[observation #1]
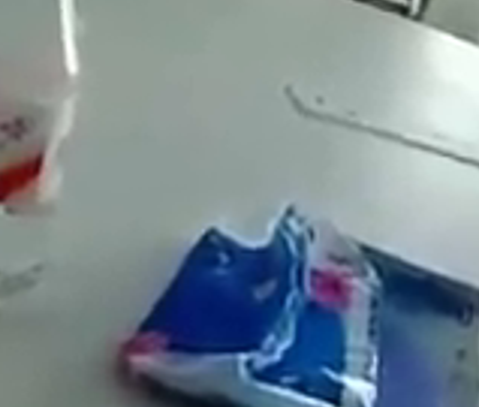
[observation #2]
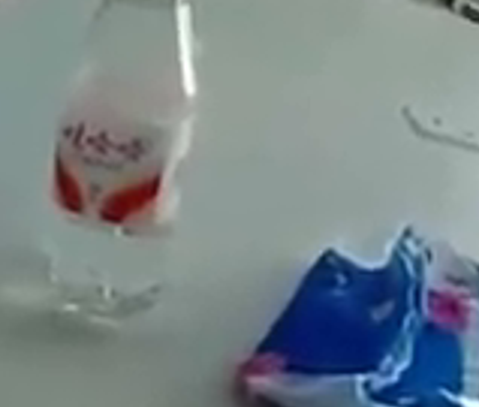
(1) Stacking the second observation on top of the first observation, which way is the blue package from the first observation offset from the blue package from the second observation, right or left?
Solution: left
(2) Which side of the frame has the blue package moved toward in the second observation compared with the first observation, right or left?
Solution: right
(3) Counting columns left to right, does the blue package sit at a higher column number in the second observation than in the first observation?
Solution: yes
